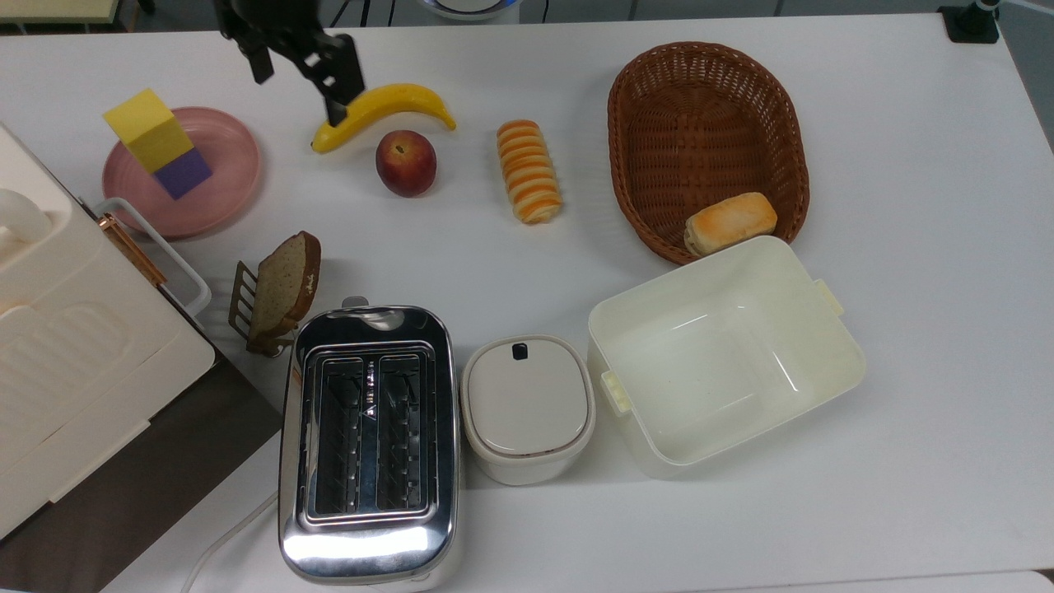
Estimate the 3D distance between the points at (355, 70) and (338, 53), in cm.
3.0
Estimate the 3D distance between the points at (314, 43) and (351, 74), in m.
0.039
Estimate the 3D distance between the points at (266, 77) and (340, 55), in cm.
14.5
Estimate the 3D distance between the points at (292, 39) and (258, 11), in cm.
4.6
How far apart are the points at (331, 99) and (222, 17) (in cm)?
12.3
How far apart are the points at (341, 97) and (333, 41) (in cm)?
5.1
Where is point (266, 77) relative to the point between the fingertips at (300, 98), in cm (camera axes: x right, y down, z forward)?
-3.6, -2.3, 0.8
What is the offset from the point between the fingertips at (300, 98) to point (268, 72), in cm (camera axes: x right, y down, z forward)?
-3.3, -2.8, 0.7
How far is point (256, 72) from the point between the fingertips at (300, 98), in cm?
4.7
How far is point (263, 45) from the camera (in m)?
0.702
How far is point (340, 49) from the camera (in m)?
0.621
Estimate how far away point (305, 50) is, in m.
0.635
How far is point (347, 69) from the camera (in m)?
0.639
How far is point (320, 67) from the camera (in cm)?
65.5
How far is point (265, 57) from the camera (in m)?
0.711
